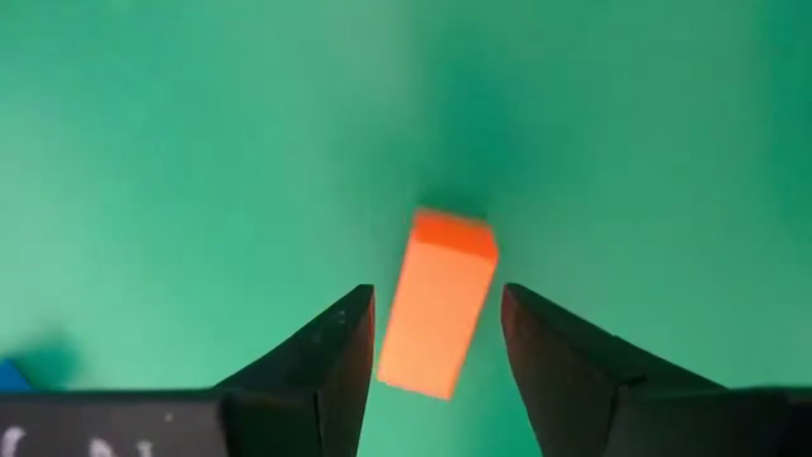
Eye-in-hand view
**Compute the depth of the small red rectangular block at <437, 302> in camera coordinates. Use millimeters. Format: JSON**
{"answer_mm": 129}

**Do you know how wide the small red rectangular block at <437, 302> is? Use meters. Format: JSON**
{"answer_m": 0.027}

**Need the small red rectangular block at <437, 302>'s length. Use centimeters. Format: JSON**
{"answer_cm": 6.5}

